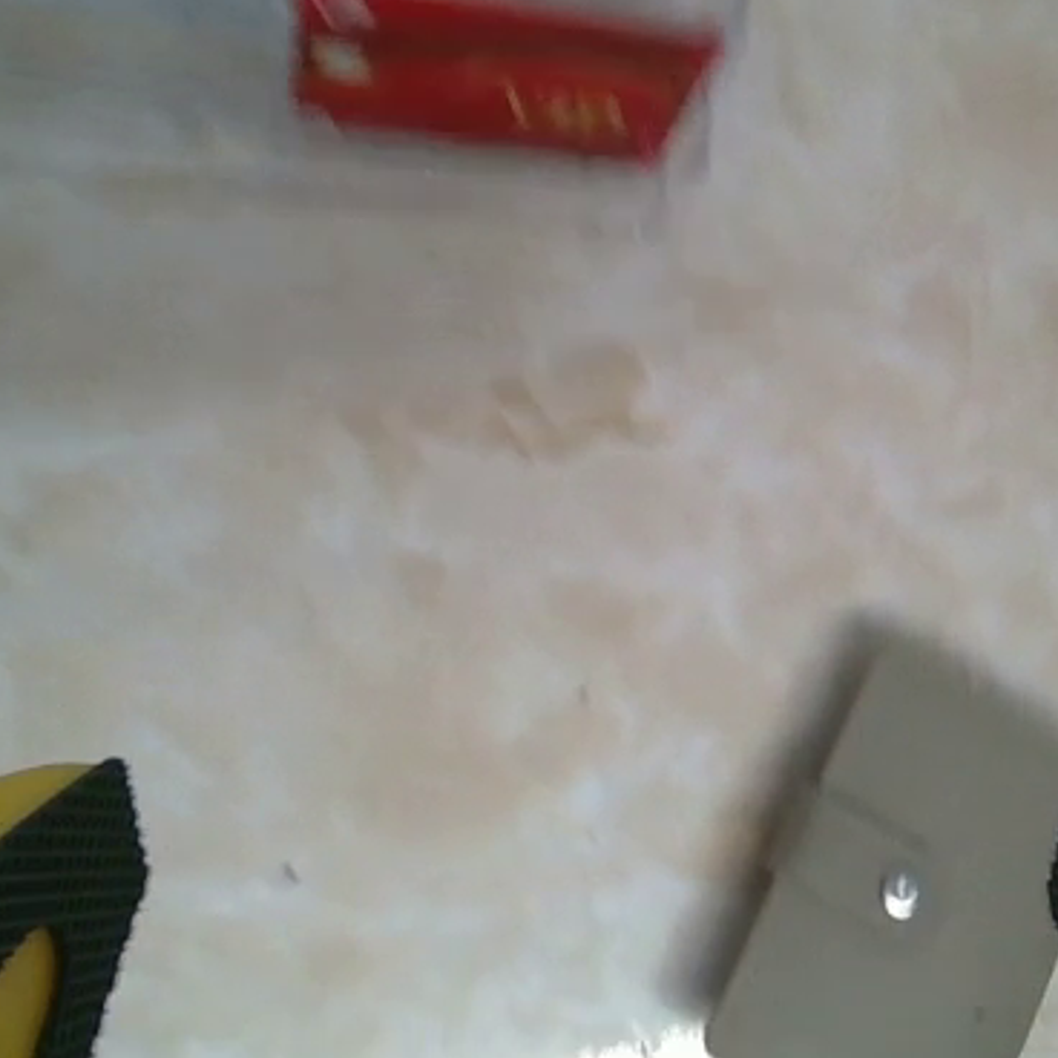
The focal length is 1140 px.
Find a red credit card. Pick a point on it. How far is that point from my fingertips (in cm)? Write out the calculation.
Where the fingertips would meet: at (600, 830), depth ≈ 9.4 cm
Red credit card: at (401, 56), depth ≈ 24.7 cm
Ahead = object depth − fingertip depth = 24.7 − 9.4 = 15.3 cm
Right of the fingertips ≈ -4.2 cm
Down from the fingertips ≈ -11.3 cm
Total distance = √(ahead² + right² + down²) = √(15.3² + (-4.2)² + (-11.3)²) = 19.5 cm
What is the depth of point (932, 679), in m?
0.288
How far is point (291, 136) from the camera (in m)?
0.273
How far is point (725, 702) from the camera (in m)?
0.279
